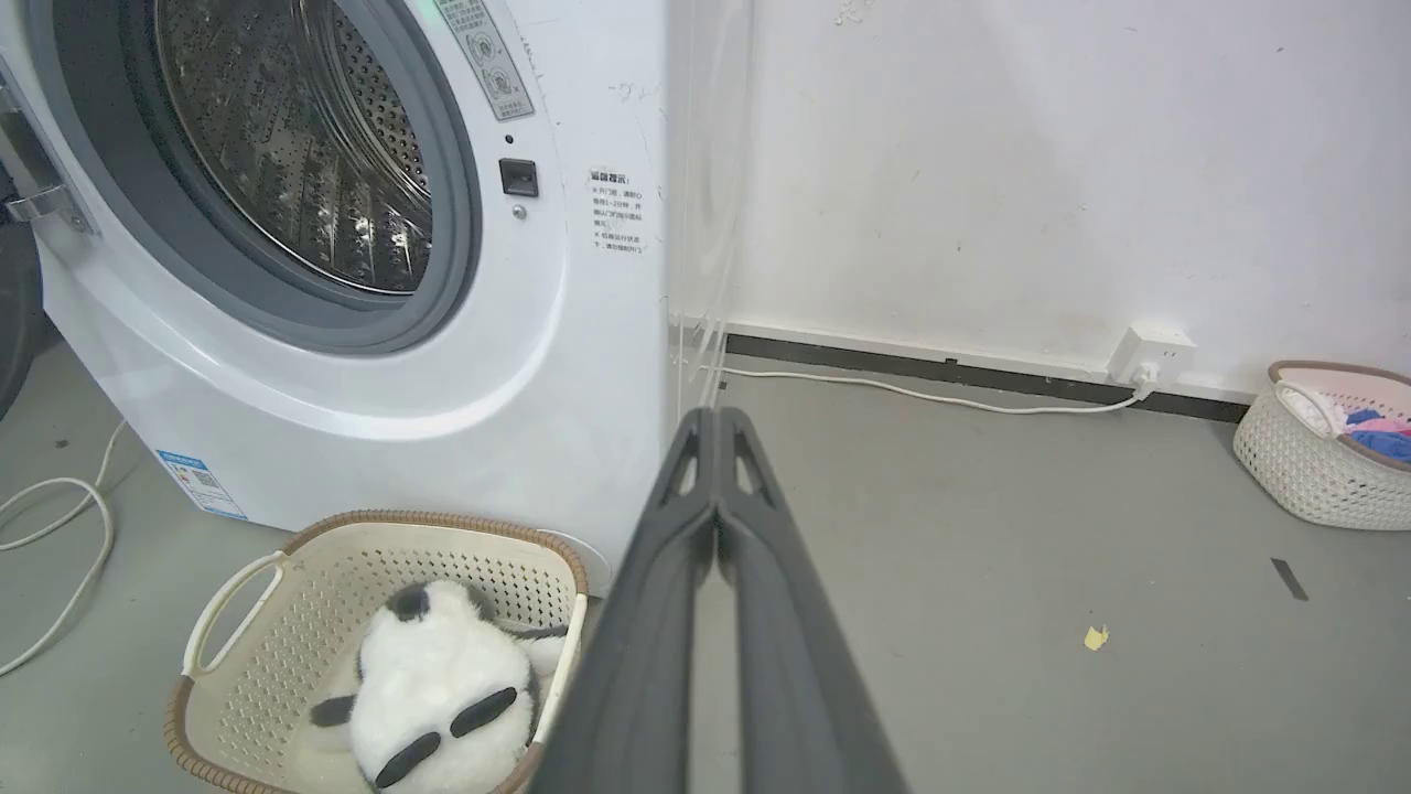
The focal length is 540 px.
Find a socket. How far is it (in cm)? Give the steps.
Pixel: (1153, 345)
Edge pixels: (1114, 350), (1192, 363)
Size in pixels = √((1192 − 1114)² + (363 − 350)²) = 79 px
Physical size ≈ 11.7 cm
Depth = focal length × physical size ÷ size in pixels = 540 × 11.7 ÷ 79 = 80.0 cm
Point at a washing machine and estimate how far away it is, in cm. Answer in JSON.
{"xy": [379, 202], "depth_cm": 63.6}
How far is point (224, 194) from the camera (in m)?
0.49
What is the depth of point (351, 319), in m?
0.46
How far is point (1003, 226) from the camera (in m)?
0.79
